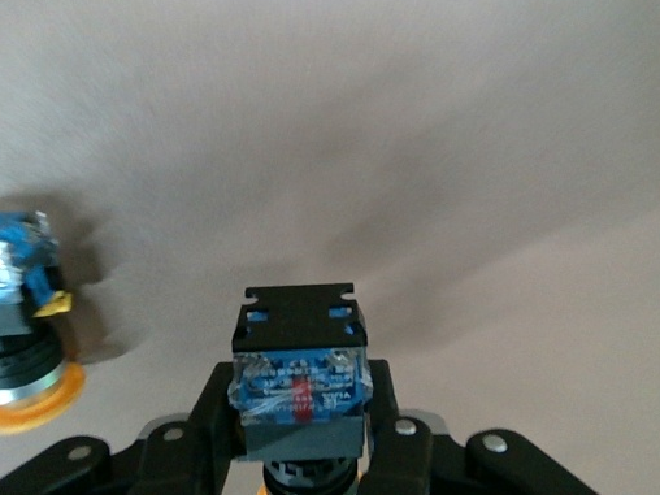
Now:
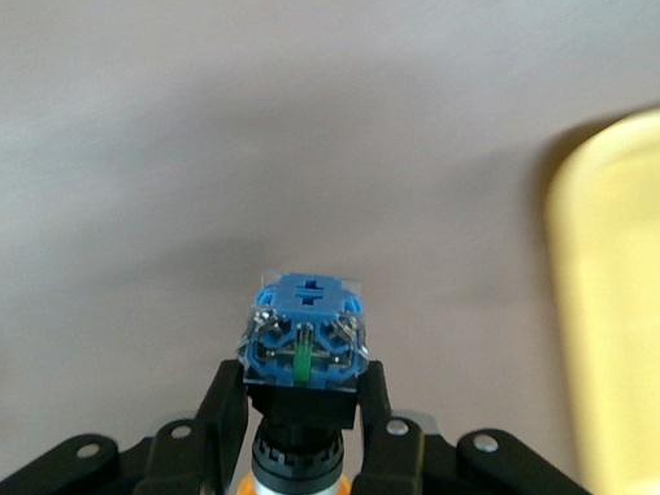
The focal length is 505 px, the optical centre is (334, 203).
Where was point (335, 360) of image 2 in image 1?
moved
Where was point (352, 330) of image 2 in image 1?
moved
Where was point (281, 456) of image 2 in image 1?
moved
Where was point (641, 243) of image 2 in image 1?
out of view
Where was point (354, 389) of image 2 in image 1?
on the gripper
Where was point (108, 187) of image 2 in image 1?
out of view
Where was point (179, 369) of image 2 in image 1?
[90, 115]
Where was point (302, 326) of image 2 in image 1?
moved
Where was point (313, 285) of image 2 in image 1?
moved
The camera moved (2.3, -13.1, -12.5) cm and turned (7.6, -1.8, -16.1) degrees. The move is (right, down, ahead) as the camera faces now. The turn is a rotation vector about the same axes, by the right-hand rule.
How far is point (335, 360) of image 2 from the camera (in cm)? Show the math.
In image 1: it moved, so can't triangulate
Estimated depth ≈ 13.9 cm
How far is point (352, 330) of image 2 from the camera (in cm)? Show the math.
In image 1: it moved, so can't triangulate
Estimated depth ≈ 14.1 cm
